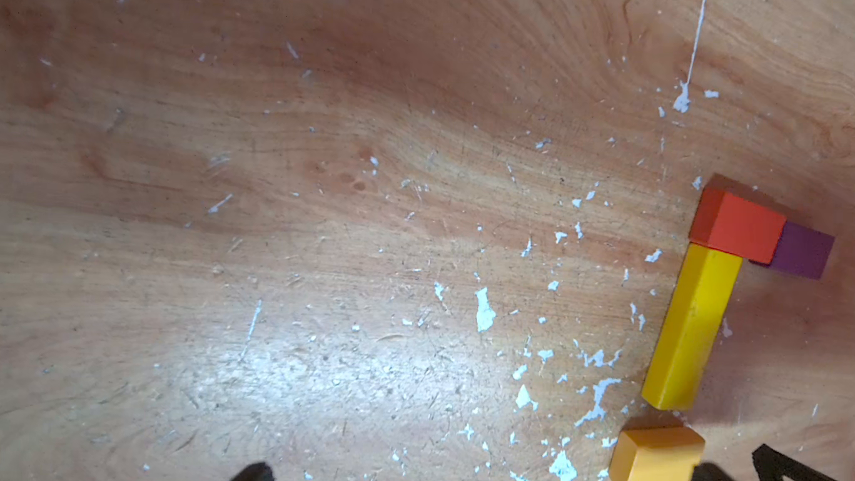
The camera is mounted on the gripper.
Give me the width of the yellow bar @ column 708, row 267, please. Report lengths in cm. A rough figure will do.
About 3 centimeters
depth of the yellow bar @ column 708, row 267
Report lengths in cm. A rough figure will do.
About 23 centimeters
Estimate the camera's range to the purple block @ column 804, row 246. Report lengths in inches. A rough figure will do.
About 10 inches
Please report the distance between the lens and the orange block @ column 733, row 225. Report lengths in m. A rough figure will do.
About 0.23 meters
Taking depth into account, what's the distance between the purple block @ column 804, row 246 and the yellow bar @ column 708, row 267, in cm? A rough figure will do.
About 8 centimeters
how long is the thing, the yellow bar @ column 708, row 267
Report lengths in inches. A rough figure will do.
About 4 inches
